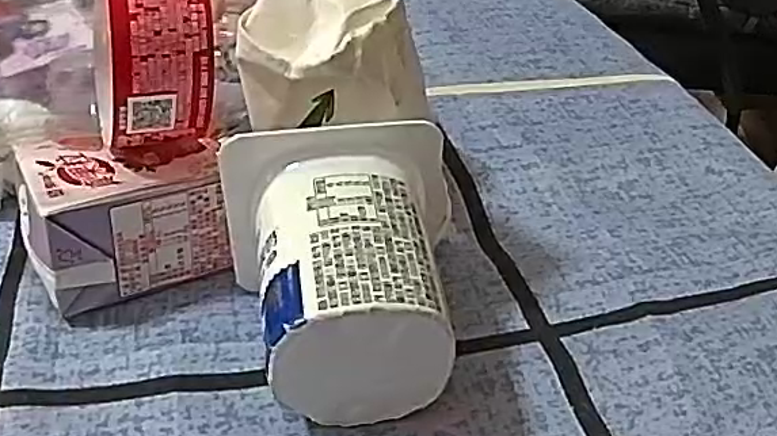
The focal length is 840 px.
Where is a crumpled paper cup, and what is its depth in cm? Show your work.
Position in the image: (330, 49)
Opposite edges: (232, 57), (413, 37)
Size in pixels = √((413 − 232)² + (57 − 37)²) = 182 px
True size ≈ 5.2 cm
Depth = focal length × true size ÷ size in pixels = 840 × 5.2 ÷ 182 = 24.0 cm
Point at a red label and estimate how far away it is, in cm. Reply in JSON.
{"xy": [157, 53], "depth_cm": 22.7}
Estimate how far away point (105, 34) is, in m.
0.225
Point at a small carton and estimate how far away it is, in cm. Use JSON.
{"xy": [126, 232], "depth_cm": 23.7}
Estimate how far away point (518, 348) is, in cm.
24.1
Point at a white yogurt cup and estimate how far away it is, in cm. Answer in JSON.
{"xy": [353, 282], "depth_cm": 19.3}
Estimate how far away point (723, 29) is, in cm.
68.3
